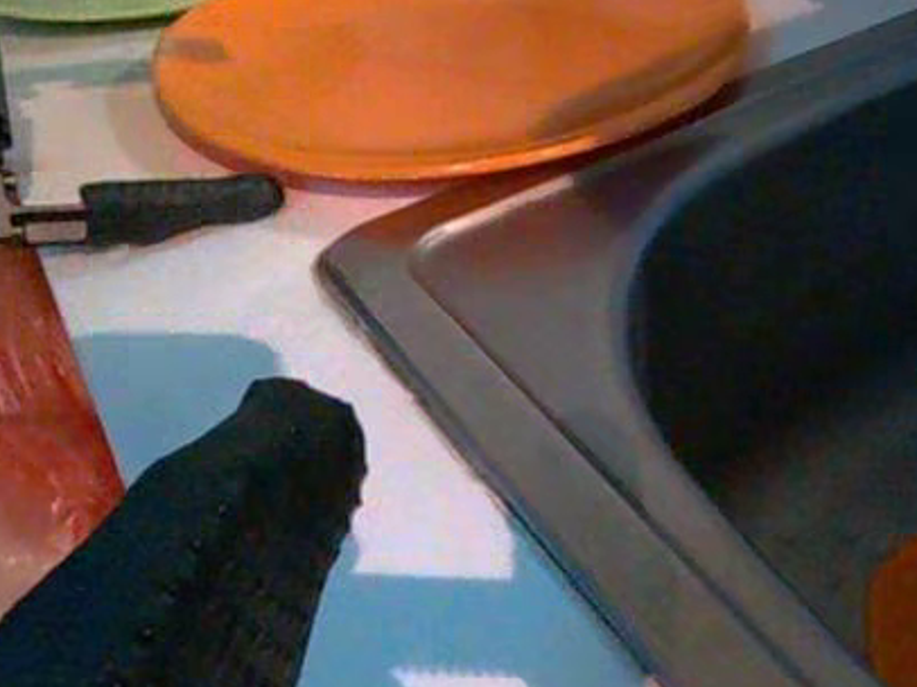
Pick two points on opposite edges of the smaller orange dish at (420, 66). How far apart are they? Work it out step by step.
Real size ≈ 22.2 cm
Edges: (163, 104), (747, 20)
Size in pixels = √((747 - 163)² + (104 - 20)²) = 590 px
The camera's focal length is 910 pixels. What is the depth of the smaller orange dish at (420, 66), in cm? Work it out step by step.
Distance from the camera = focal length × real size / size in pixels = 910 × 22.2 / 590 = 34.2 cm
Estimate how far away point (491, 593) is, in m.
0.180
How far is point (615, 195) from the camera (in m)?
0.290
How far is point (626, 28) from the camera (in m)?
0.361
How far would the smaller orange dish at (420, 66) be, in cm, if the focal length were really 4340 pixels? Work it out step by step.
Distance from the camera = focal length × real size / size in pixels = 4340 × 22.2 / 590 = 163.3 cm
